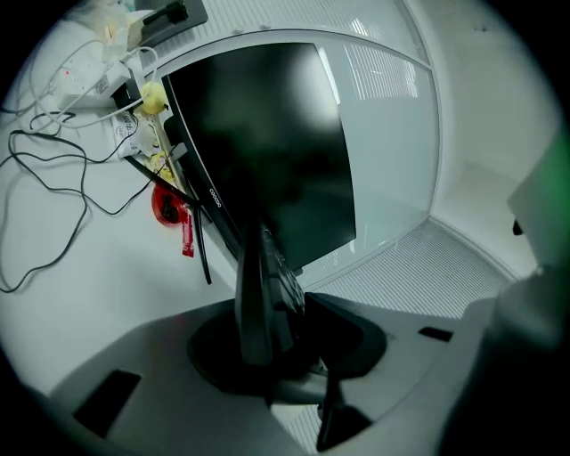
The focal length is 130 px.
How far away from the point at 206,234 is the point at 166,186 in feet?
0.607

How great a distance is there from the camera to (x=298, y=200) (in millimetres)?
332

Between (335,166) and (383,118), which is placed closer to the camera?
(335,166)

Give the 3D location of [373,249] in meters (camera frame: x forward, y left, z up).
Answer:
(0.881, -0.656, -0.161)

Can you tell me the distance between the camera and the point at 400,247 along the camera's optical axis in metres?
0.872

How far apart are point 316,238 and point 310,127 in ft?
0.973

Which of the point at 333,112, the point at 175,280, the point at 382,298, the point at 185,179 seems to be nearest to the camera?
the point at 175,280

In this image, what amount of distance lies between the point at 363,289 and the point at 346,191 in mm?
709

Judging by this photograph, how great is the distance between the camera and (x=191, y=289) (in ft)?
0.748

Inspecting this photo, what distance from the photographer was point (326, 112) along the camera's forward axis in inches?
10.13

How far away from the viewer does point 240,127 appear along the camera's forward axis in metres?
0.228

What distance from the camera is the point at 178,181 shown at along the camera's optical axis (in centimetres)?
29.0

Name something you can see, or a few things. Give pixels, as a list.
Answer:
- keyboard (287,289)

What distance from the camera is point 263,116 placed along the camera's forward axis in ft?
0.754

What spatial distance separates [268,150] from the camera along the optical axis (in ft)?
0.866

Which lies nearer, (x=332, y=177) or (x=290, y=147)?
(x=290, y=147)

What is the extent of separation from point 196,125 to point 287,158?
0.204 m

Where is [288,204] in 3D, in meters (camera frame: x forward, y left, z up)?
(0.328, -0.009, 0.058)
